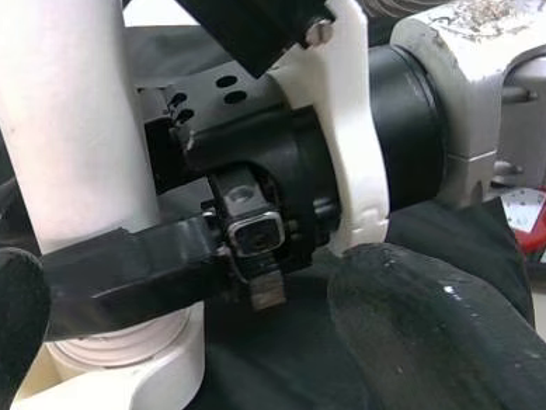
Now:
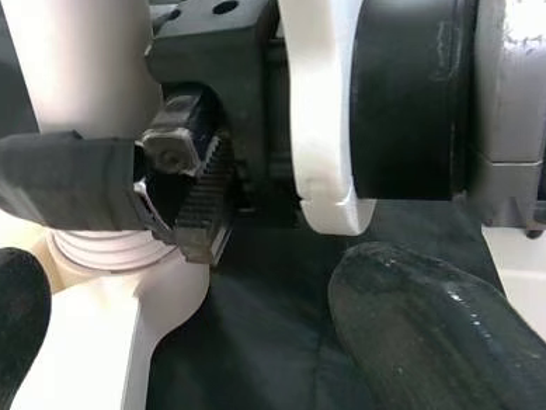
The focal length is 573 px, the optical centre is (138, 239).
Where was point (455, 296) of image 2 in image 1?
on the gripper
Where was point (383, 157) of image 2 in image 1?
moved
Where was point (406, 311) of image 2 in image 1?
on the gripper
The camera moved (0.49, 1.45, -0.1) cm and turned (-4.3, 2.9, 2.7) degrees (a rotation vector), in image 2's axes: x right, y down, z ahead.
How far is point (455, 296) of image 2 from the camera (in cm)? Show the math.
In image 1: it moves with the camera, so can't triangulate
Depth: about 7.1 cm
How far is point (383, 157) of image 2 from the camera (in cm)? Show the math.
In image 1: it moved, so can't triangulate
Depth: about 10.8 cm
